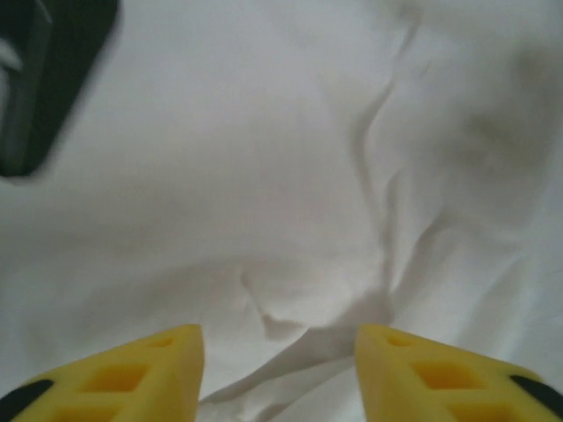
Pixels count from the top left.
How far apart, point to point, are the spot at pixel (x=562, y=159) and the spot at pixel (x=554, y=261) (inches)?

2.7 in

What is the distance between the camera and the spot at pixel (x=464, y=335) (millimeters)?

197 mm

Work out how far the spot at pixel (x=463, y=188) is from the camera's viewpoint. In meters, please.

0.194 m

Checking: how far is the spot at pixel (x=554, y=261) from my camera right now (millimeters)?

224 mm

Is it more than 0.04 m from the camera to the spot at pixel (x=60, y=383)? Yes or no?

Yes

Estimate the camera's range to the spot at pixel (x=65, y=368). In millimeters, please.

67 mm

